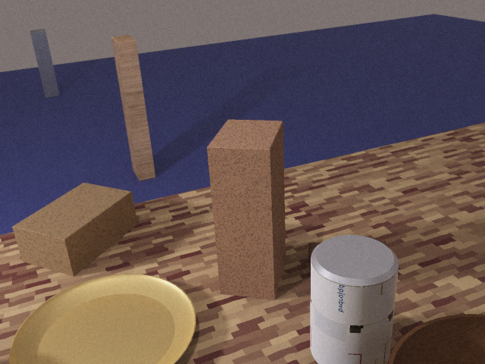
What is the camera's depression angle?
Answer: Roughly 26 deg.
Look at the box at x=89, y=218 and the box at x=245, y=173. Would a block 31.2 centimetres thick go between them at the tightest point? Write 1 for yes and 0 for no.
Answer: 0
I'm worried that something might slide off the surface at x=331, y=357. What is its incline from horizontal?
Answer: Roughly 90 deg.
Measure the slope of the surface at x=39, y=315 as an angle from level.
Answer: Roughly 29 deg.
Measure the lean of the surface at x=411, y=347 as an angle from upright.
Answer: Roughly 26 deg.
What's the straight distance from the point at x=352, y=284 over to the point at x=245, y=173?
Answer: Roughly 15.3 centimetres.
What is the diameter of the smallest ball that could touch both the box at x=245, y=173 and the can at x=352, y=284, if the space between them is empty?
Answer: Roughly 6.6 centimetres.
